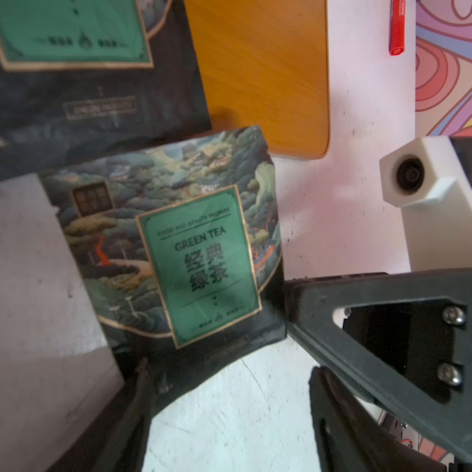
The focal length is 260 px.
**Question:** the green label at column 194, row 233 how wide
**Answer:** 3 cm

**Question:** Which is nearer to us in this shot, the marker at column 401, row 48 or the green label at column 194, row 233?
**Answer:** The green label

